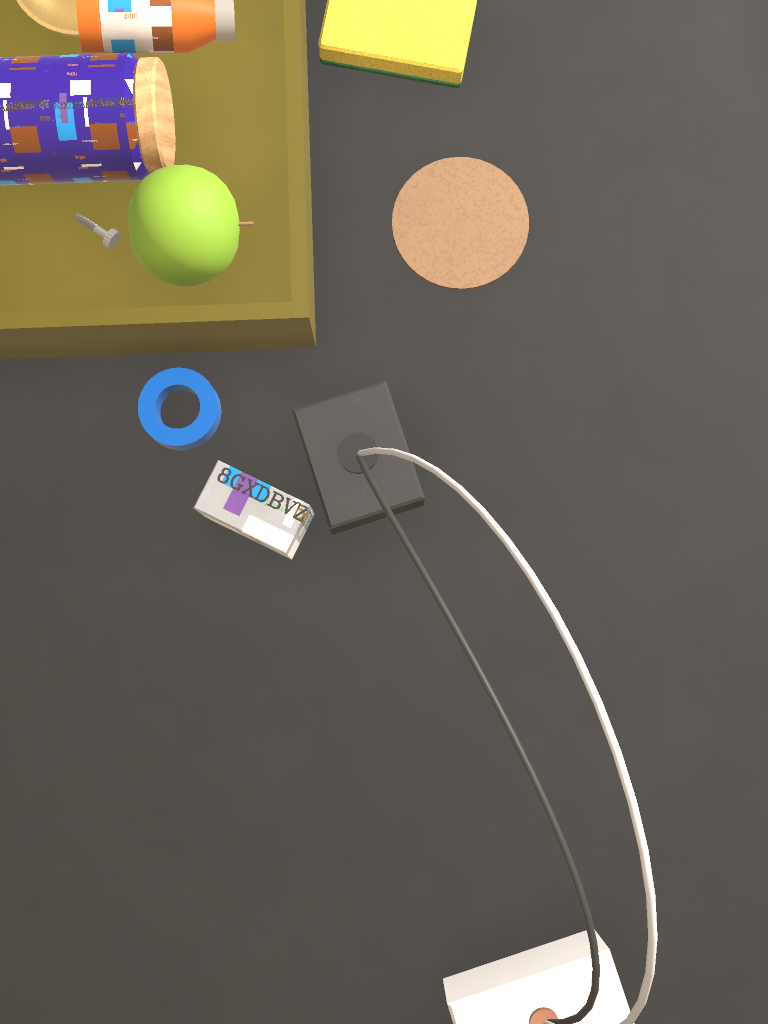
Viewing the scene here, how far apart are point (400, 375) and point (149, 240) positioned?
0.199 meters

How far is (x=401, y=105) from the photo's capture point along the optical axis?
0.860 metres

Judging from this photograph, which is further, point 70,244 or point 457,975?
point 70,244

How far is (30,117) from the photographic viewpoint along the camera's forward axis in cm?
77.0

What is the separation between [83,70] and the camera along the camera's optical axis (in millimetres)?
773

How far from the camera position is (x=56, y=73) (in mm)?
772

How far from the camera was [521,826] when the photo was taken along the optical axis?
79.3 centimetres

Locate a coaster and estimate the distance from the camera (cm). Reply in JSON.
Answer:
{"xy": [460, 223], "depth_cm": 84.4}

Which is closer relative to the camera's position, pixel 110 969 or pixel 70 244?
pixel 110 969

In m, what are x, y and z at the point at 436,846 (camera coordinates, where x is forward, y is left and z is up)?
(0.791, -0.036, -0.231)

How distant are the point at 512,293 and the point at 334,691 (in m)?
0.316

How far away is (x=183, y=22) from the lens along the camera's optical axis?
776mm

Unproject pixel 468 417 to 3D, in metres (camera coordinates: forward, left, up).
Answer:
(0.829, -0.061, 0.068)

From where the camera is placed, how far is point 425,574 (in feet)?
2.323

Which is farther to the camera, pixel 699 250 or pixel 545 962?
pixel 699 250

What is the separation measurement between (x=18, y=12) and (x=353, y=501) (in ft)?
1.504

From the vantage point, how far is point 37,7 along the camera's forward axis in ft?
2.801

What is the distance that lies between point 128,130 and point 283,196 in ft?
0.410
